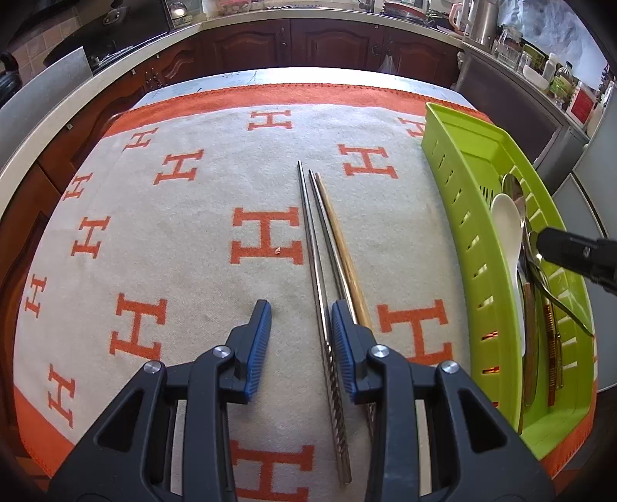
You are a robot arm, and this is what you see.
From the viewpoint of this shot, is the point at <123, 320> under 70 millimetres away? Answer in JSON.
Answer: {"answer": false}
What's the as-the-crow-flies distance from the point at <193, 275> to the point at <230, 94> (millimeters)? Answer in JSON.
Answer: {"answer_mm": 272}
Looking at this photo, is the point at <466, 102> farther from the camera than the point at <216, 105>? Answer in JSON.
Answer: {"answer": true}
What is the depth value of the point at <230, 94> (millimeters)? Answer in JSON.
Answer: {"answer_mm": 278}
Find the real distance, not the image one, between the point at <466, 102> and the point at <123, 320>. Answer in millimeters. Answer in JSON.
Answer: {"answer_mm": 595}
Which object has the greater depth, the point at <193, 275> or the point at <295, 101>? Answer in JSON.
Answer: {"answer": "point at <295, 101>"}
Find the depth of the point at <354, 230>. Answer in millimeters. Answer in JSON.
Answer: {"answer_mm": 157}
